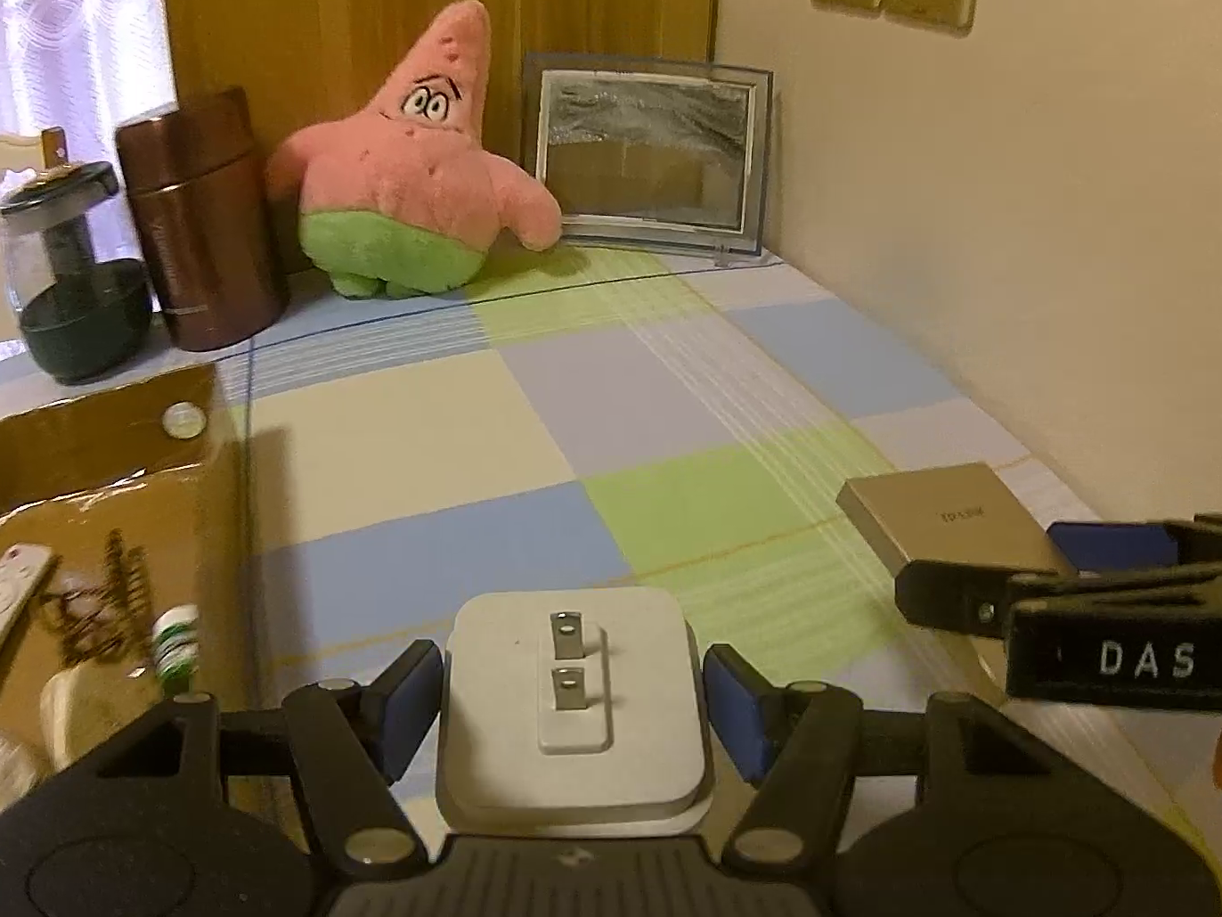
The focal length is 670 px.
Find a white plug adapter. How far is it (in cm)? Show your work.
Position in the image: (571, 722)
Opposite edges: (442, 713), (704, 710)
Apparent size = sqrt((704 - 442)^2 + (713 - 710)^2) = 262 px
True size: about 5.3 cm
Distance from the camera = focal length * true size / apparent size = 670 * 5.3 / 262 = 13.6 cm
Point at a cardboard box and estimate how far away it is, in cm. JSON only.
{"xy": [70, 472], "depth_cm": 31.7}
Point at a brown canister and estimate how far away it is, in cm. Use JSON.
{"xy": [190, 159], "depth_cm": 37.0}
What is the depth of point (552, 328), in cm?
46.1
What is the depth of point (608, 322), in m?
0.47
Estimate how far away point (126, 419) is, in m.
0.32
